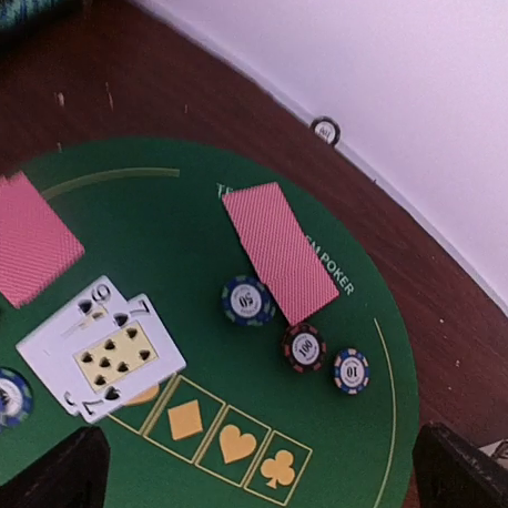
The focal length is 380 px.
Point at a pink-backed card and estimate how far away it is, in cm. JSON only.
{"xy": [284, 257], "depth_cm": 33.8}
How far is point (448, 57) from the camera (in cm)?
30.6
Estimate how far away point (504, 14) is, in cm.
24.3
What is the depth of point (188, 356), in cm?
27.7
